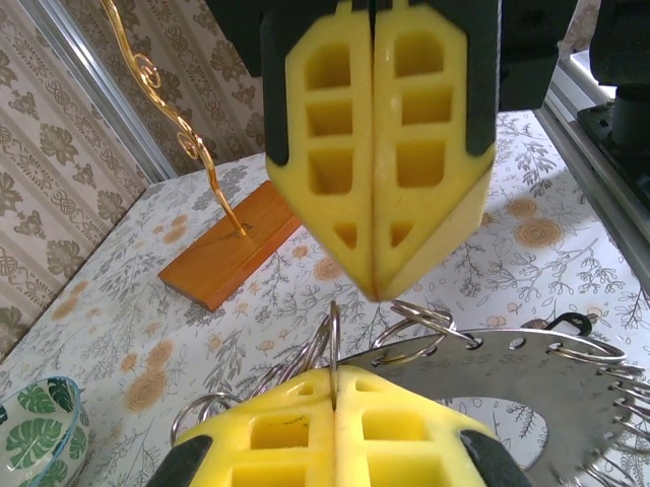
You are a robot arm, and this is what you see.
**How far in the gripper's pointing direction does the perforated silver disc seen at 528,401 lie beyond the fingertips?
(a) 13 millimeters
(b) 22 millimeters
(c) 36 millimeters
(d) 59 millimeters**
c

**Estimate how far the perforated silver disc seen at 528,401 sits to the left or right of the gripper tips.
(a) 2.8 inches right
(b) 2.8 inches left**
a

